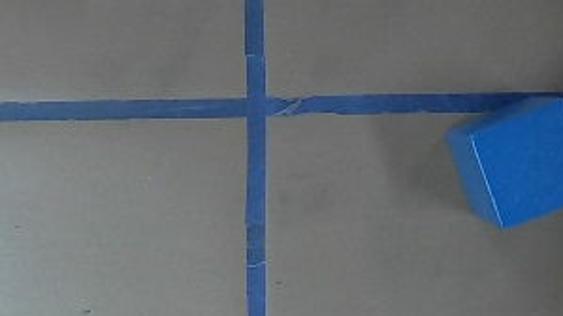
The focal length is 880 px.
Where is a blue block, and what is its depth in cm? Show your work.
Position in the image: (522, 162)
Edge pixels: (504, 110), (543, 215)
Apparent span = sqrt((543 - 504)**2 + (215 - 110)**2) = 112 px
Actual span ~ 5.3 cm
Depth = focal length * actual span / apparent span = 880 * 5.3 / 112 = 41.6 cm
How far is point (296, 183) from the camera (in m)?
0.461
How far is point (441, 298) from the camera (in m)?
0.471
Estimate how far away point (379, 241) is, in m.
0.466
